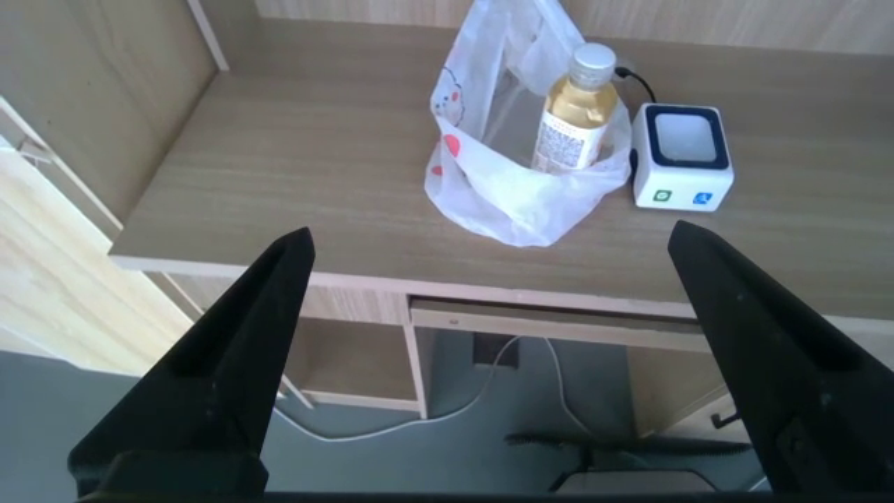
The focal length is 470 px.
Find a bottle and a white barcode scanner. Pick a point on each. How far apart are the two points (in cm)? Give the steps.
Bottle: pixel (581, 98), depth ≈ 41.7 cm
White barcode scanner: pixel (680, 162), depth ≈ 49.5 cm
Difference across the image ≈ 13.5 cm
Depth difference = 49.5 − 41.7 = 7.8 cm
Total distance = √(difference across the image² + depth difference²) = √(13.5² + 7.8²) = 15.6 cm
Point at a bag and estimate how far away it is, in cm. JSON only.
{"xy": [520, 204], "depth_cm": 45.2}
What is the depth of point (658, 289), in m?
0.472
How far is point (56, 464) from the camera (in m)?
1.052
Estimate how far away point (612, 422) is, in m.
1.070
